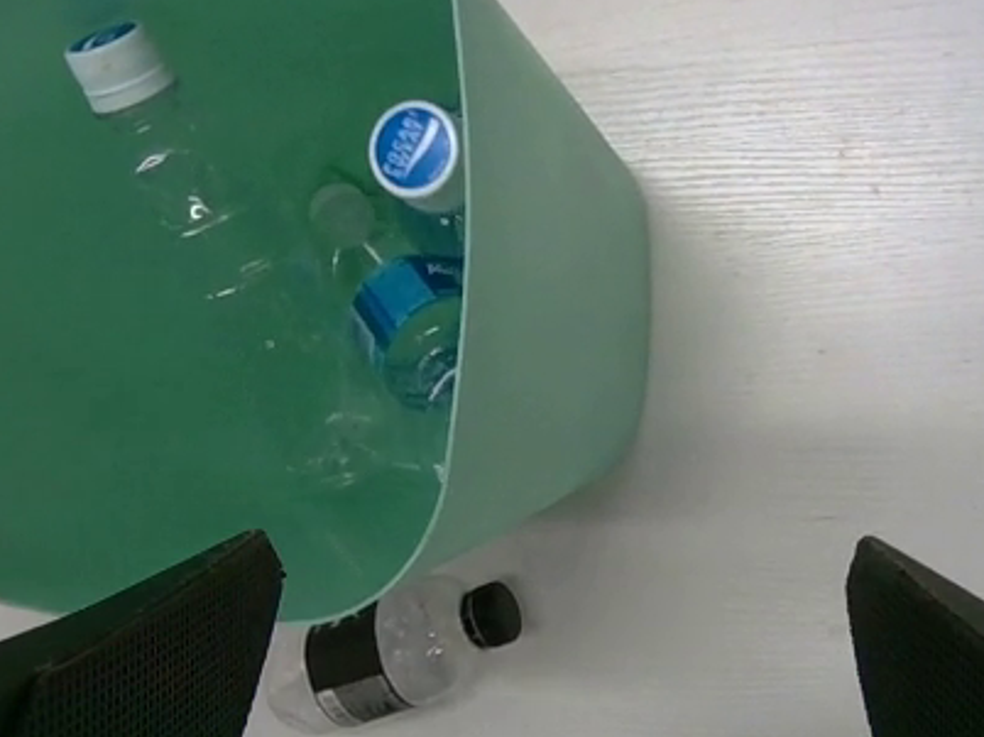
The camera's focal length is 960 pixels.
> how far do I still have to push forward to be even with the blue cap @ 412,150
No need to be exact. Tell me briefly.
The blue cap @ 412,150: 0.17 meters.
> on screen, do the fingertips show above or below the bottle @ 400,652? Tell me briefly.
In the image, the fingertips are above the bottle @ 400,652.
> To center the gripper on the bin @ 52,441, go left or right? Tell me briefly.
Going by the photo, left.
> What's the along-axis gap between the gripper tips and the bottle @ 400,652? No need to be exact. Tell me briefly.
About 0.14 meters along the axis.
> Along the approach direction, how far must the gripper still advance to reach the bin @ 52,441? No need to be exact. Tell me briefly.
0.14 meters or so.
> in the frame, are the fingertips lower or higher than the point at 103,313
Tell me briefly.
The fingertips are lower in the frame.
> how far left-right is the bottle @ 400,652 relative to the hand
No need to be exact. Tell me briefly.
It comes to 0.09 meters left.
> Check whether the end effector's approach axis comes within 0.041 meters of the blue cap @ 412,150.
No.
